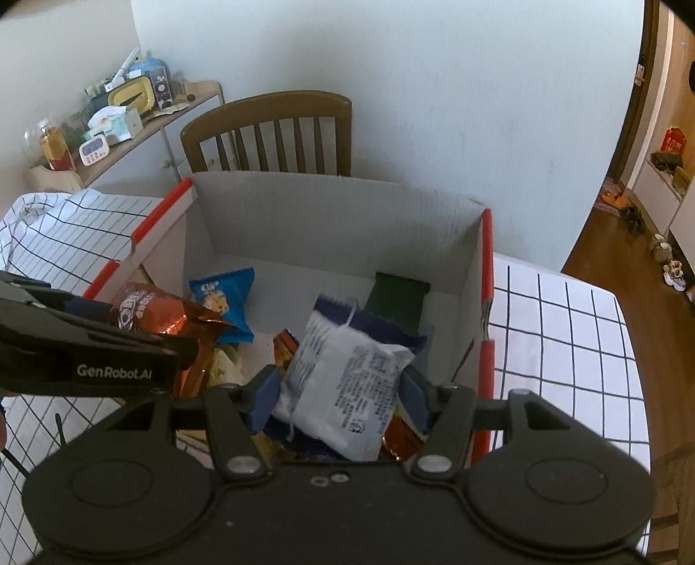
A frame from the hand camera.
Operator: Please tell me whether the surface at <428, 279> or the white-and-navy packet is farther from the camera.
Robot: Farther: the surface at <428, 279>
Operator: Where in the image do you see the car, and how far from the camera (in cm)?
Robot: I don't see any car in this image.
